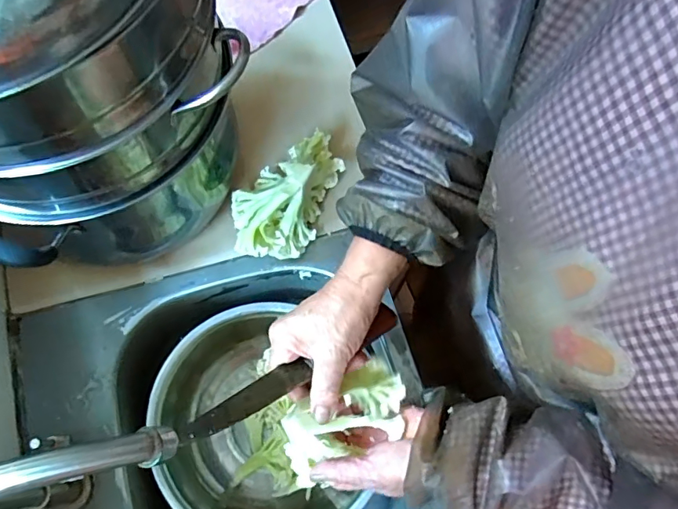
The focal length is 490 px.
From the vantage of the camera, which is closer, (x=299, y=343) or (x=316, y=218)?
(x=299, y=343)

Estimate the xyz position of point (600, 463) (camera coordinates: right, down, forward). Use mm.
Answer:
(185, 149, 352)

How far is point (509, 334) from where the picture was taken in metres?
0.374

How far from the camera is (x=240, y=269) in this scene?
21.61 inches

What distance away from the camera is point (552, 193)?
30.1 centimetres

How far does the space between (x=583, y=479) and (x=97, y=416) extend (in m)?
0.439

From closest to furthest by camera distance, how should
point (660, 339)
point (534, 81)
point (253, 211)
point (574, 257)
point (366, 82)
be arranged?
point (660, 339) < point (574, 257) < point (534, 81) < point (366, 82) < point (253, 211)

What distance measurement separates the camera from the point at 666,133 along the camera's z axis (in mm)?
239

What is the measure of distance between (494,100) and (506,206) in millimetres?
72

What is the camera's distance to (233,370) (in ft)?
1.980

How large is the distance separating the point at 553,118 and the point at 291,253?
0.309 meters

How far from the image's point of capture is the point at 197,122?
0.408 metres

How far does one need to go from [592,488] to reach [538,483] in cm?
3.6

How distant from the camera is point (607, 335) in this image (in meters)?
0.278

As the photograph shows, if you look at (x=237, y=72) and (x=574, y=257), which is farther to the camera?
(x=237, y=72)

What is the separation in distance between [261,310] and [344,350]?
19.7 centimetres

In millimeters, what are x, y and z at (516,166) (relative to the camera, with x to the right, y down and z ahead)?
(109, -53, 321)

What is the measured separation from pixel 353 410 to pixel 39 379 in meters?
0.330

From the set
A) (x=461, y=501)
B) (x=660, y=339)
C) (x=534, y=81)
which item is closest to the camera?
(x=660, y=339)

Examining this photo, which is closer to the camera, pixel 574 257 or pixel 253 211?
pixel 574 257

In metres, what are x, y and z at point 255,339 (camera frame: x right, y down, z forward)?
(-0.109, 0.111, 0.617)

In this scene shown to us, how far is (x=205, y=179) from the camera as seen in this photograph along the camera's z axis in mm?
484

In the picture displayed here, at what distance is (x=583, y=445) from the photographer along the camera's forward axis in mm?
363
